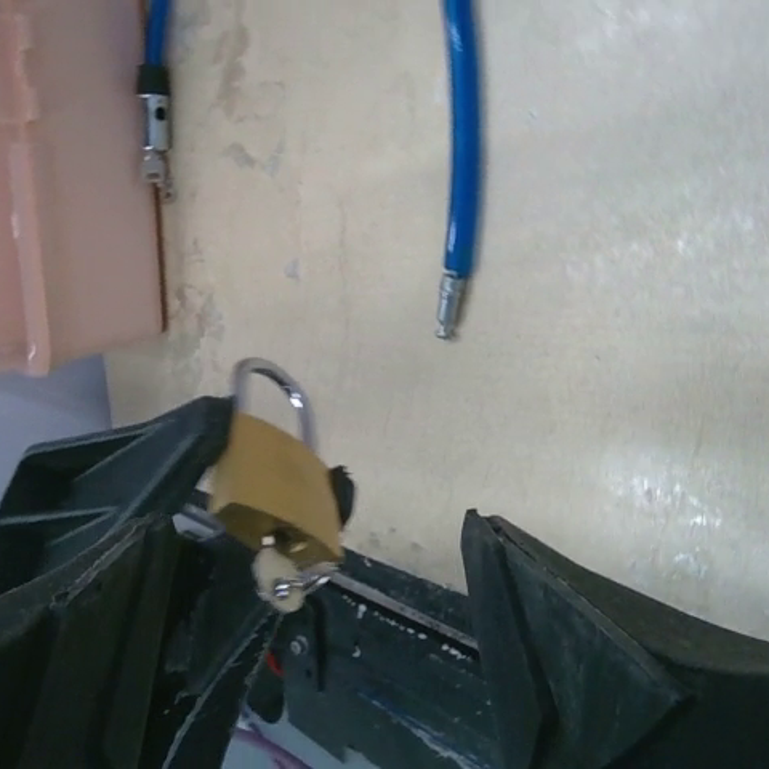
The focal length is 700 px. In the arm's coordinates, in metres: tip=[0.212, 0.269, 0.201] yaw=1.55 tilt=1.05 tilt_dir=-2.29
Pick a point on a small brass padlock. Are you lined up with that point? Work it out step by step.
Small brass padlock: at (274, 508)
Going straight down, the gripper lands at: (719, 398)
Offset right in the picture: about -0.014 m
Offset up in the picture: about -0.002 m
Picture right, in the arm's axes = (cos(yaw), sin(yaw)) = (cos(1.55), sin(1.55)) = (0.021, 1.000)
Picture up, in the arm's axes = (-sin(yaw), cos(yaw)) = (-1.000, 0.021)
Move = offset right * picture right + offset up * picture up = -0.014 * (0.021, 1.000) + (-0.002) * (-1.000, 0.021) = (0.002, -0.014) m
Goal = tip + move = (0.212, 0.269) + (0.002, -0.014) = (0.214, 0.255) m
Distance to move = sqrt(0.002^2 + (-0.014)^2) = 0.014 m
Lined up (within 0.02 m)? 0.014 < 0.02, so yes
